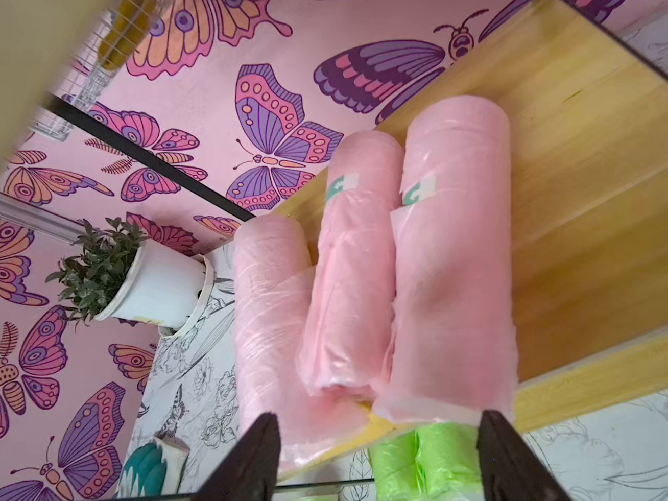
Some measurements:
If this photo were rotated 360 degrees, which side would the pink roll at (455, 355) be on, left or right?
right
Compared with the right side of the image, does the left side show less or more of the lime green roll at (449, 440)?
less
Would the pink roll at (455, 355) need a longer hook than the lime green roll at (449, 440) to pull it in to the camera?
no
Would it be a mistake to say the lime green roll at (449, 440) is farther from the camera than the pink roll at (455, 355)?
no
